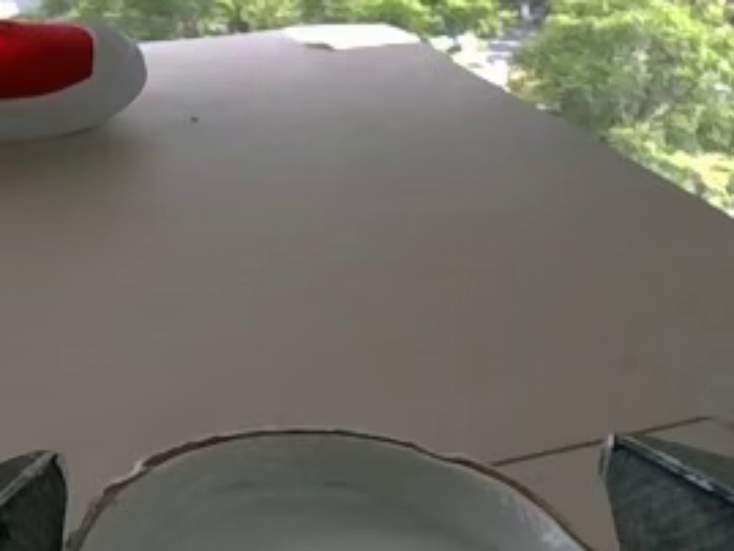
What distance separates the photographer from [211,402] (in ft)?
0.856

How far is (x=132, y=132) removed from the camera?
443mm

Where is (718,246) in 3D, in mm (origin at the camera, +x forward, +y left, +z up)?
(361, -109, 8)

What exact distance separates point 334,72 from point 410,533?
1.483ft

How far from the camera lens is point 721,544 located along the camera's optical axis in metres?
0.085

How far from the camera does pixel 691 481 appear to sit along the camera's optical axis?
0.300 ft

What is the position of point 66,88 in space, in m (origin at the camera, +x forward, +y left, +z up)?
(0.453, 0.126, 0.078)

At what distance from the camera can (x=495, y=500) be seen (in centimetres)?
10.7

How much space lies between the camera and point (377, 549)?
100 millimetres

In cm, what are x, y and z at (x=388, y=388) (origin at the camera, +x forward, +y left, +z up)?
(27.2, -0.5, -2.8)

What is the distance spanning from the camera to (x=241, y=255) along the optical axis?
0.341 m

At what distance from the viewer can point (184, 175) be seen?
15.85 inches

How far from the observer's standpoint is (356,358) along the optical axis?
0.284 metres
